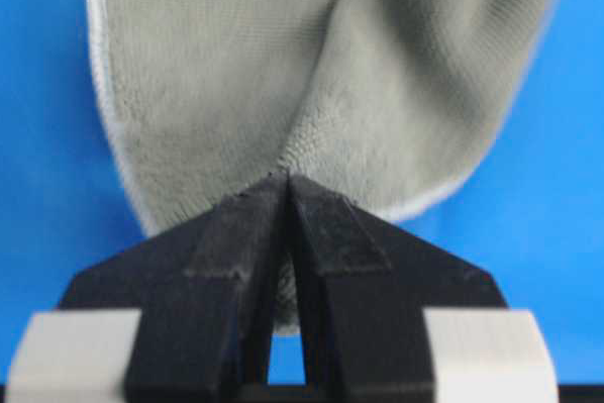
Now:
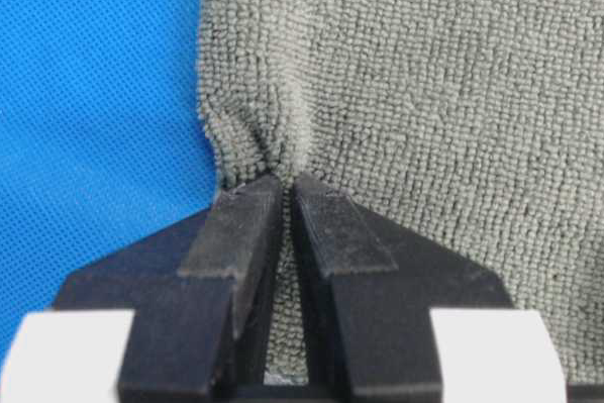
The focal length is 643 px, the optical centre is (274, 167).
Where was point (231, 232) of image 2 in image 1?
on the gripper
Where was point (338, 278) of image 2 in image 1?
on the gripper
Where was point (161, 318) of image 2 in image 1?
on the gripper
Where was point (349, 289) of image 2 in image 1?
on the gripper
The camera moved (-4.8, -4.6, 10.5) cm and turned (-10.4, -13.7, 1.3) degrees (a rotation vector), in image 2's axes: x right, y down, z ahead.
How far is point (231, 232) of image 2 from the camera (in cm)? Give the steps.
Match in image 1: it moves with the camera, so can't triangulate
Estimated depth: about 10.0 cm
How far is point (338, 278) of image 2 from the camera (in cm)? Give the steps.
Match in image 1: it moves with the camera, so can't triangulate
Estimated depth: about 8.1 cm
